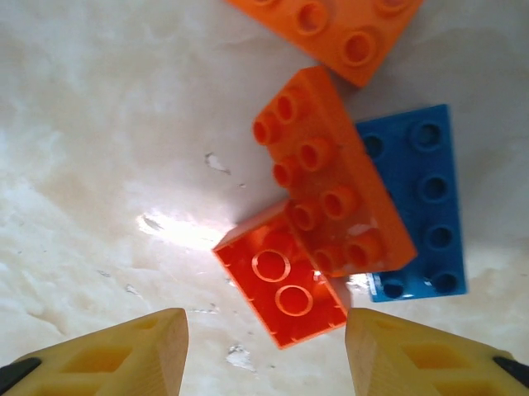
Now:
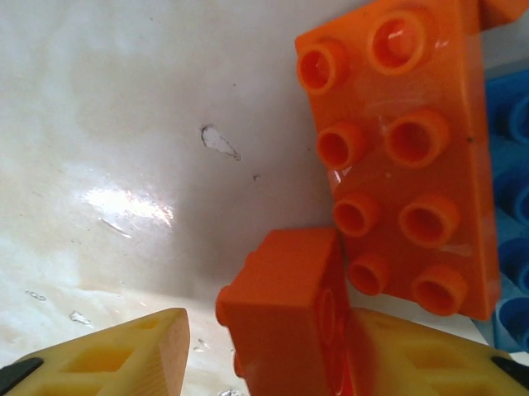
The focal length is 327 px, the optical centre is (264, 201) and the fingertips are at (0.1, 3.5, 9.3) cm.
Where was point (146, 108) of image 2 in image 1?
[172, 145]
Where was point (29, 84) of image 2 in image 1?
[104, 135]
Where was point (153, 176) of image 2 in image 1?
[177, 188]
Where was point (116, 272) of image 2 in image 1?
[156, 254]
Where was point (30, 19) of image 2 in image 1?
[106, 97]
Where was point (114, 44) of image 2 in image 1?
[153, 108]
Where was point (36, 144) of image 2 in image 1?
[108, 171]
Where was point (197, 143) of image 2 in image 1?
[204, 165]
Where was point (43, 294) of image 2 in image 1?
[108, 272]
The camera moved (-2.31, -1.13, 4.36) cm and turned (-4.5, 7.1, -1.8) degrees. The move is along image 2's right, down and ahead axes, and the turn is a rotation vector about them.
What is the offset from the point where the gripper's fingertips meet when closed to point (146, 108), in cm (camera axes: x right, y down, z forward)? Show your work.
Same point in image 1: (172, 145)
Lens distortion: small
With the camera's turn undone = (172, 145) rotated by (4.5, -7.1, 1.8) degrees = (127, 111)
Disparity in x = 127 - 146 = -19 px
Pixels from centre = 127 - 264 = -137 px
Depth = (focal length * move right - pixels from centre * move ahead) / disparity = (327 * (-2.31) - (-137) * 4.36) / (-19) = (-755.37 - (-597.32)) / (-19) = -158.05 / (-19) = 8.3 cm
Right of the camera = (x - centre x) * depth / focal length = (146 - 264) * 8.3 / 327 = -3.0 cm
Down from the camera = (y - centre y) * depth / focal length = (108 - 201) * 8.3 / 327 = -2.4 cm
From the fingertips = (right, down, depth) - fingertips = (-3.0, -2.4, 8.3) - (0.1, 3.5, 9.3) = (-3.1, -5.9, -1.0) cm
Between the fingers? no
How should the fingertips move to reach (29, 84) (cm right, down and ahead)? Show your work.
Same point in image 1: (104, 135)
Lens distortion: small
With the camera's turn undone = (104, 135) rotated by (4.5, -7.1, 1.8) degrees = (49, 96)
Disparity in x = 49 - 29 = 20 px
Pixels from centre = 49 - 264 = -215 px
Depth = (focal length * move right - pixels from centre * move ahead) / disparity = (327 * (-2.31) - (-215) * 4.36) / 20 = (-755.37 - (-937.4)) / 20 = 182.03 / 20 = 9.1 cm
Right of the camera: about -6.7 cm
Down from the camera: about -3.3 cm
From the fingertips = (right, down, depth) - fingertips = (-6.7, -3.3, 9.1) - (0.1, 3.5, 9.3) = (-6.8, -6.8, -0.2) cm
Between the fingers? no
